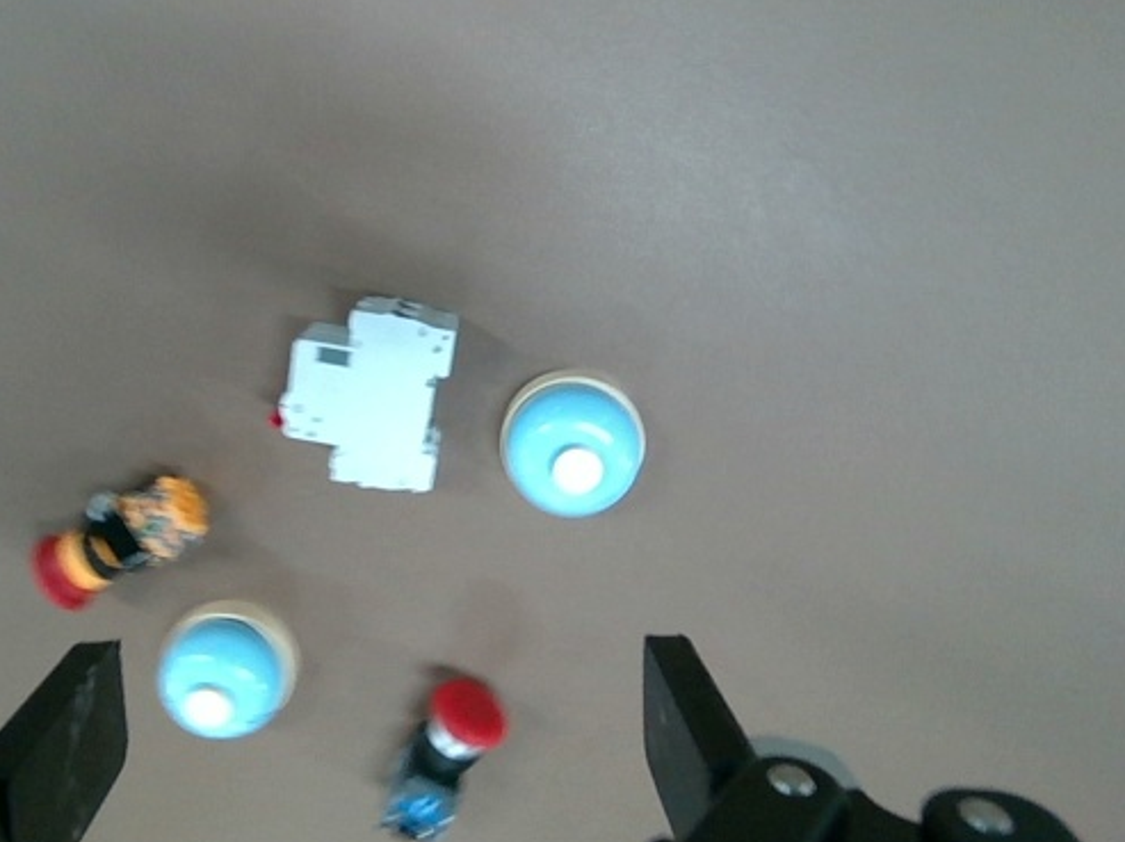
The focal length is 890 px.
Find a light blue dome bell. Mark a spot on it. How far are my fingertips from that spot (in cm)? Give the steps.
Where the fingertips would meet: pixel (382, 653), depth ≈ 16.4 cm
Light blue dome bell: pixel (569, 432), depth ≈ 37.5 cm
Forward = object depth - fingertip depth = 37.5 - 16.4 = 21.1 cm
Right of the fingertips ≈ 6.5 cm
Down from the fingertips ≈ -1.7 cm
Straight-line distance = √(forward² + right² + down²) = √(21.1² + 6.5² + (-1.7)²) = 22.1 cm
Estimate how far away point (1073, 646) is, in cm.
41.1
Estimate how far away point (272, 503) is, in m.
0.426
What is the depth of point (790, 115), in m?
0.367
